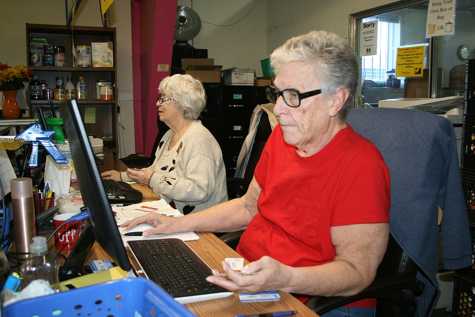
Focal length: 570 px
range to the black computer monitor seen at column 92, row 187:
94 cm
